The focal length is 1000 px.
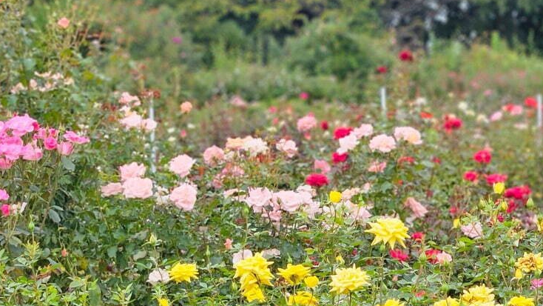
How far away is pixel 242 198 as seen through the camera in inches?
129

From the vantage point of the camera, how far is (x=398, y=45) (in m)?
19.1

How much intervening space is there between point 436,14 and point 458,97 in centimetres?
1137

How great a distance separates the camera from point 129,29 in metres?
12.9

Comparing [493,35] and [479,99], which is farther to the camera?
[493,35]

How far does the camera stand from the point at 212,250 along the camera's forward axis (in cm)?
319

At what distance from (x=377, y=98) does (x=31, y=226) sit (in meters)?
7.94

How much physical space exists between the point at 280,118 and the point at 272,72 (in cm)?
675

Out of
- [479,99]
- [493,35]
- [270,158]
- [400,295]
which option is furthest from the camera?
[493,35]

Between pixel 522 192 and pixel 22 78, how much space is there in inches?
76.0

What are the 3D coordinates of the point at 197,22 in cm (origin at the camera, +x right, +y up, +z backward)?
(-158, 277, -2151)

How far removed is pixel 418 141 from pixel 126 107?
1.19m

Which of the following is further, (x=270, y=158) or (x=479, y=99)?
(x=479, y=99)

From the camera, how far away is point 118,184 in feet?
11.0

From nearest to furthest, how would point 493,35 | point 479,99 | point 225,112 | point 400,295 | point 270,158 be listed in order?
point 400,295 → point 270,158 → point 225,112 → point 479,99 → point 493,35

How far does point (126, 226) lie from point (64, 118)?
21.5 inches

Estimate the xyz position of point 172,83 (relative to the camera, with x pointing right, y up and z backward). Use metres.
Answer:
(-0.97, 0.69, -9.97)

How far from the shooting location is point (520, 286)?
2583 mm

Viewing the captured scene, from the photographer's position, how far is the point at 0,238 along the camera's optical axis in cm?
302

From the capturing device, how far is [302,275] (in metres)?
2.35

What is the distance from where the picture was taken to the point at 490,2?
2502cm

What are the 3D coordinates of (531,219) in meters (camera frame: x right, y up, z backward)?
(1.00, -0.26, -3.80)

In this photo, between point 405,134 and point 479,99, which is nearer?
point 405,134
